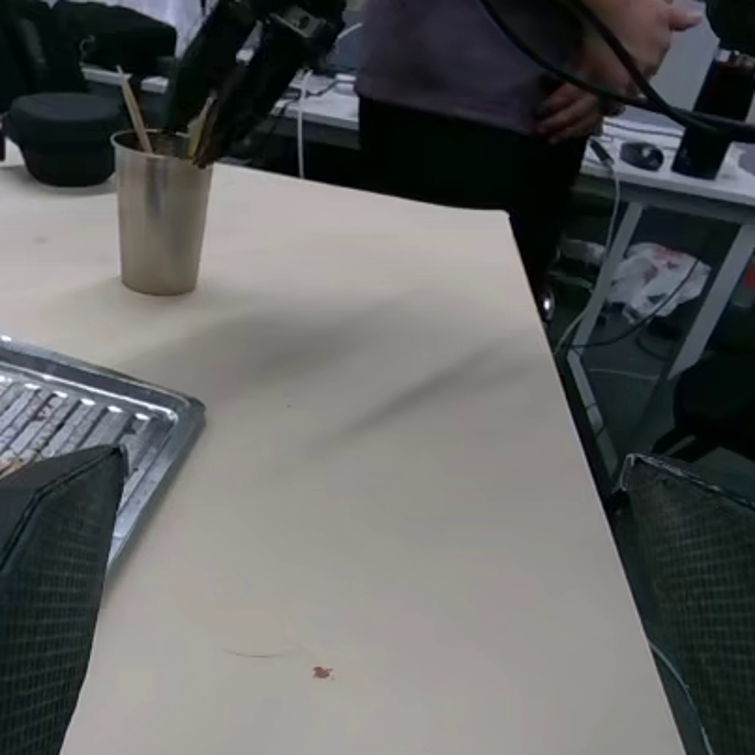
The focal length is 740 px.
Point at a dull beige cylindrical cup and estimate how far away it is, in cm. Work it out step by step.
Pixel: (162, 188)
Opposite edges: (119, 215), (207, 209)
Size in the image = sqrt((207 - 119)**2 + (215 - 209)**2) = 88 px
Actual size ~ 5.1 cm
Depth = focal length * actual size / size in the image = 740 * 5.1 / 88 = 42.9 cm
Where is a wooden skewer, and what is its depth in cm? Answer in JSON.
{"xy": [132, 107], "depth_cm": 43.1}
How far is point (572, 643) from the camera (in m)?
0.26
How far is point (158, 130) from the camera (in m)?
0.43
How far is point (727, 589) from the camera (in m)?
0.08
